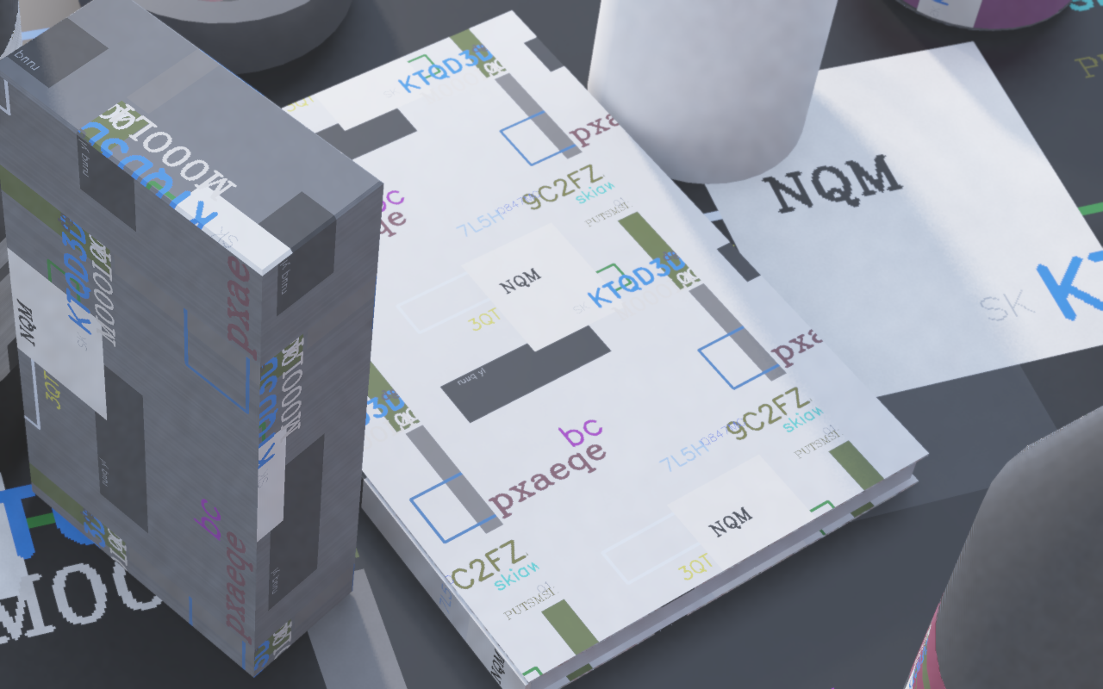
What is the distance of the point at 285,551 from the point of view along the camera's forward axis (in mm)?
646

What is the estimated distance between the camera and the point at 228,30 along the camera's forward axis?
0.806 m

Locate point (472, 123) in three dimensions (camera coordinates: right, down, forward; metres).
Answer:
(-0.026, -0.072, 0.799)

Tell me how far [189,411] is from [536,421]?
5.69 inches

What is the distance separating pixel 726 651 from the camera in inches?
27.64

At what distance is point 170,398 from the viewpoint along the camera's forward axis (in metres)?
0.613

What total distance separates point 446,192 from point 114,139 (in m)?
0.225

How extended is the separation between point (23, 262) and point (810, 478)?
0.240m

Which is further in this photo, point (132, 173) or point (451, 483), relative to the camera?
point (451, 483)

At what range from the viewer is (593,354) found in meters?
0.745

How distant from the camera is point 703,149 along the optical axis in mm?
801

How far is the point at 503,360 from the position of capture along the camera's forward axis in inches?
29.13

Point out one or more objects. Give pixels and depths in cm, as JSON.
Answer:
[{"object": "book", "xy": [578, 369], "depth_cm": 74.1}]

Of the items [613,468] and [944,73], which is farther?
[944,73]

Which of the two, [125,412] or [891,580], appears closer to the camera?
[125,412]

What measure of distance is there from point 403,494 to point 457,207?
11.2 centimetres

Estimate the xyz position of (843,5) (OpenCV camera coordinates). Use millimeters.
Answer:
(103, -120, 875)

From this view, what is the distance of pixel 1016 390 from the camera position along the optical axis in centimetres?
77.3
